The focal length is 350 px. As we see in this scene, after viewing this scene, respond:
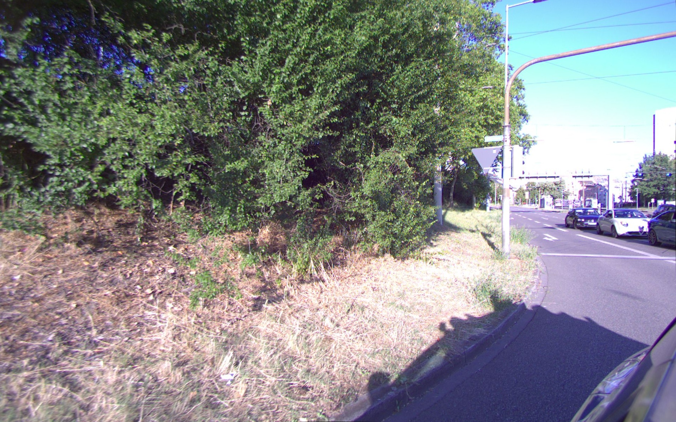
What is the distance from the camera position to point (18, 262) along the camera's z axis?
3.74m

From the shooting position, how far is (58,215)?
405 centimetres

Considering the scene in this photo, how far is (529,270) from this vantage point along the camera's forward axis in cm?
772

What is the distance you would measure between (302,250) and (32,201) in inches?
126

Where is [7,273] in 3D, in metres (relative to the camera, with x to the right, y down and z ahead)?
(-3.28, 0.64, 3.51)

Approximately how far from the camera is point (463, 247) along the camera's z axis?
10392 mm

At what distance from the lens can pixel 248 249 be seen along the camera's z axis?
4.84 meters

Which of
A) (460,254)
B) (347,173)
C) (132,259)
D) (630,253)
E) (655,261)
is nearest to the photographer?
(132,259)

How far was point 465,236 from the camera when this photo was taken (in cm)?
1344

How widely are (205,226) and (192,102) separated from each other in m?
1.22

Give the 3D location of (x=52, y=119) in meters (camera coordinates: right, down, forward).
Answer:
(-2.91, -0.87, 3.62)

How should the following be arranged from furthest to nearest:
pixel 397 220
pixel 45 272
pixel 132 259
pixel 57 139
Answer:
pixel 397 220 > pixel 132 259 > pixel 45 272 > pixel 57 139

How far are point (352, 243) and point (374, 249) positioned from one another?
0.67 m

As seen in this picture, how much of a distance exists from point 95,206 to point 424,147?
217 inches

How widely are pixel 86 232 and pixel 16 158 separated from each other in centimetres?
111

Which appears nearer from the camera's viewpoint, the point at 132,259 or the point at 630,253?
the point at 132,259

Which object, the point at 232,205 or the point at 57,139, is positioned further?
the point at 232,205

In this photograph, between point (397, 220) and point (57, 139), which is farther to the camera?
point (397, 220)

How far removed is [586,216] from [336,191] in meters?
24.4

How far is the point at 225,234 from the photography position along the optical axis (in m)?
4.63

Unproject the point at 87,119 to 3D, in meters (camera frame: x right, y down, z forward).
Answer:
(-2.33, -0.80, 3.32)

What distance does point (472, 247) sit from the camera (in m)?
11.3

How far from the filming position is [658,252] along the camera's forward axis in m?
11.3
